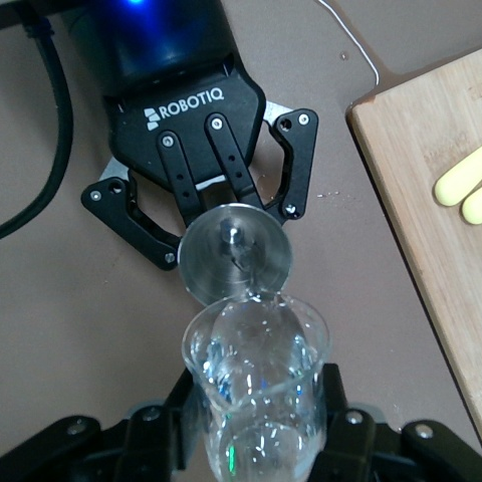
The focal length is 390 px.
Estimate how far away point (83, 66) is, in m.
0.26
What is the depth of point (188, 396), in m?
0.13
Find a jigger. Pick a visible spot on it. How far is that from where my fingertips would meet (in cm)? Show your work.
Where the fingertips would meet: at (265, 384), depth ≈ 16.4 cm
Jigger: at (237, 259), depth ≈ 16.1 cm
Ahead = object depth - fingertip depth = 16.1 - 16.4 = -0.3 cm
Right of the fingertips ≈ -1.1 cm
Down from the fingertips ≈ -5.3 cm
Straight-line distance = sqrt(ahead^2 + right^2 + down^2) = sqrt((-0.3)^2 + (-1.1)^2 + (-5.3)^2) = 5.4 cm
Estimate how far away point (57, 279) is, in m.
0.27
